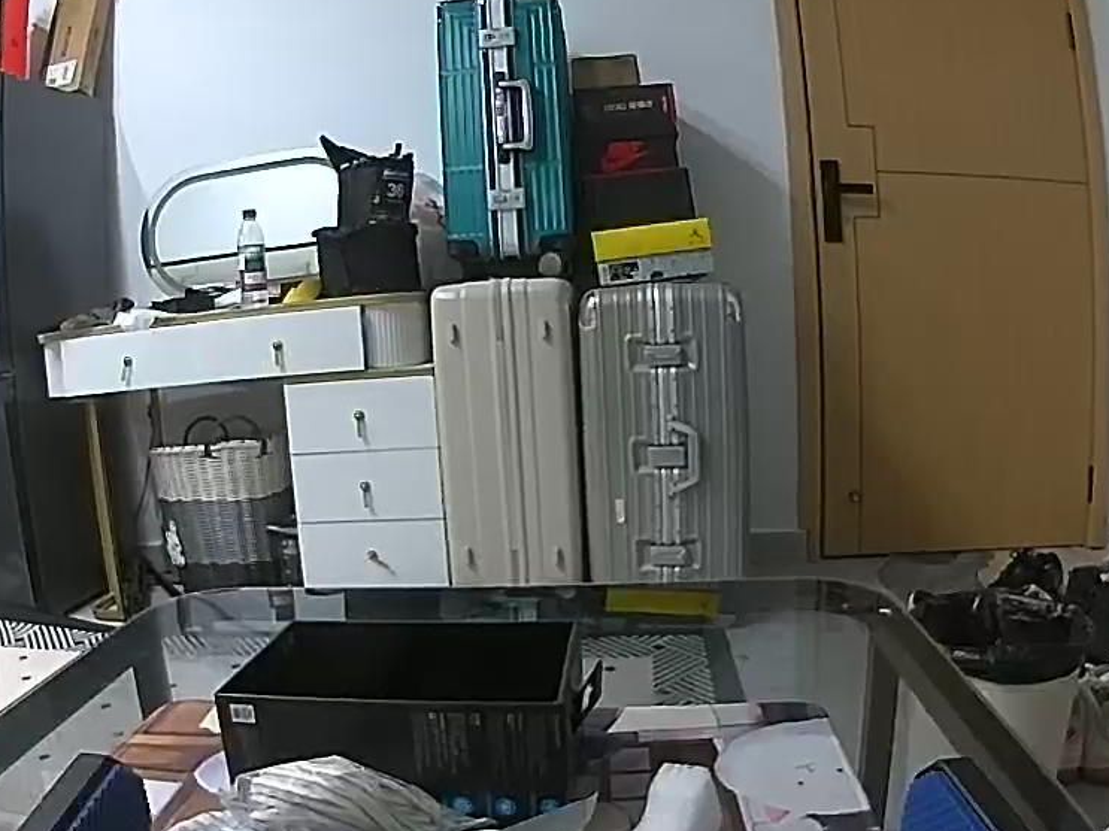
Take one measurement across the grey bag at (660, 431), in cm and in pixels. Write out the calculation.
Physical size ≈ 33.3 cm
Edges: (584, 434), (746, 428)
Apparent size = √((746 − 584)² + (434 − 428)²) = 162 px
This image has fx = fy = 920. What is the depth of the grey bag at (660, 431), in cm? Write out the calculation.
Depth = focal length × physical size / apparent size = 920 × 33.3 / 162 = 189.1 cm
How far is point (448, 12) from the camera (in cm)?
177.3
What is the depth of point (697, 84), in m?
2.139
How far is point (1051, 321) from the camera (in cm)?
215.1
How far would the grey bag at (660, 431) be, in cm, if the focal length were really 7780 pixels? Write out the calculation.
Depth = focal length × physical size / apparent size = 7780 × 33.3 / 162 = 1599.2 cm
